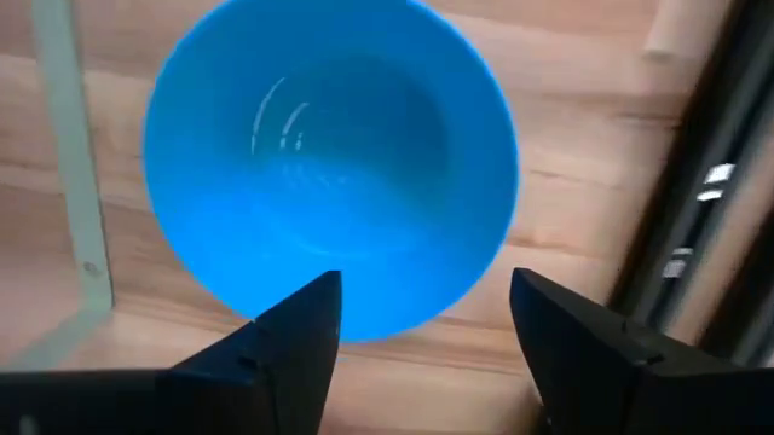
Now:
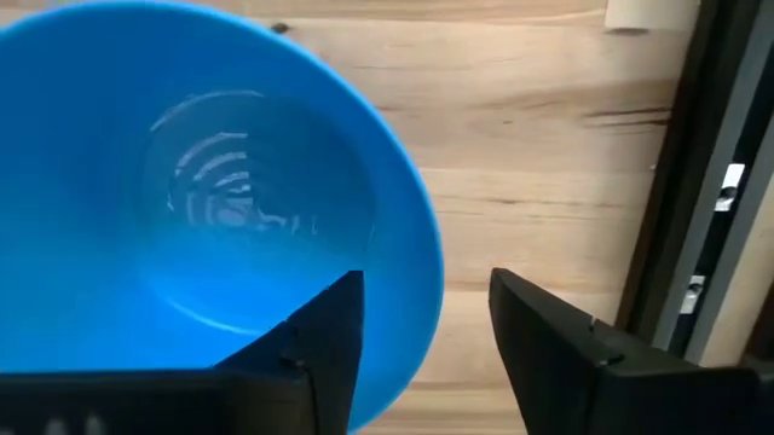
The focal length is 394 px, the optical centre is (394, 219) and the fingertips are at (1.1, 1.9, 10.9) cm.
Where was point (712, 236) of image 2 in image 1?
[696, 222]
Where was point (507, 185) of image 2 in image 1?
[547, 160]
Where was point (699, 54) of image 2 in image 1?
[709, 79]
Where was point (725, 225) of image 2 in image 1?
[704, 215]
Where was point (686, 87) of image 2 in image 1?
[694, 103]
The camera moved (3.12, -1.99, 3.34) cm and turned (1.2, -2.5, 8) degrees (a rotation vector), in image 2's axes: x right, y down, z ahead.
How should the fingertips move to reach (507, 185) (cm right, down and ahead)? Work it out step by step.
Match in image 1: (547, 160)
Lens distortion: small
Without the rotation = (547, 160) rotated by (-1.2, 2.5, -8) degrees = (557, 145)
Parallax in x = 557 - 507 = 50 px
Pixels from centre = 557 - 394 = 163 px
Depth = (focal length * move right - pixels from centre * move ahead) / parallax = (394 * 3.12 - 163 * 3.34) / 50 = (1229.28 - 544.42) / 50 = 684.86 / 50 = 13.7 cm
Right of the camera = (x - centre x) * depth / focal length = (507 - 394) * 13.7 / 394 = 3.9 cm
Down from the camera = (y - centre y) * depth / focal length = (185 - 219) * 13.7 / 394 = -1.2 cm
Offset = (right, down, depth) - fingertips = (3.9, -1.2, 13.7) - (1.1, 1.9, 10.9) = (2.8, -3.1, 2.8) cm
Would the fingertips close on that exact spot? no
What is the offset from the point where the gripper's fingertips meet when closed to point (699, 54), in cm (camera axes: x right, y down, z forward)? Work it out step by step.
Match in image 1: (709, 79)
Lens distortion: small, but the shift is too small to rely on once the turn is undone
Depth ≈ 11.3 cm
Right of the camera ≈ 8.9 cm
Down from the camera ≈ -4.8 cm
Offset = (right, down, depth) - fingertips = (8.9, -4.8, 11.3) - (1.1, 1.9, 10.9) = (7.8, -6.7, 0.4) cm
Would the fingertips close on that exact spot? no
